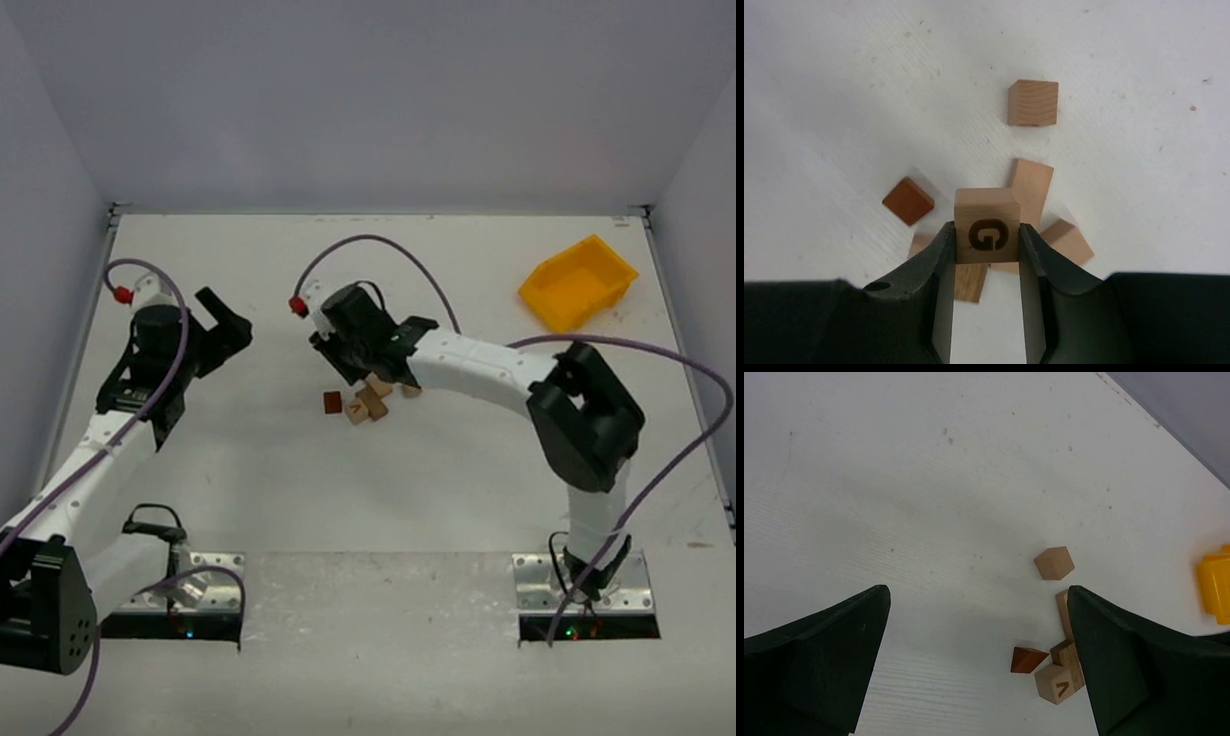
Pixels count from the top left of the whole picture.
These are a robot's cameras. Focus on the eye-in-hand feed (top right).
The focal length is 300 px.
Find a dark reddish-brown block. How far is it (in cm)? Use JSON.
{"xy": [908, 201], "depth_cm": 19.2}
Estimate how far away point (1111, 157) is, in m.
0.219
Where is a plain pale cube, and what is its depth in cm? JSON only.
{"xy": [1033, 102], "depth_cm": 19.8}
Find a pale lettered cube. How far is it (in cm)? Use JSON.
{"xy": [987, 226], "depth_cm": 13.2}
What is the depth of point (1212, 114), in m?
0.225
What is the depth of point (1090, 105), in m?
0.211
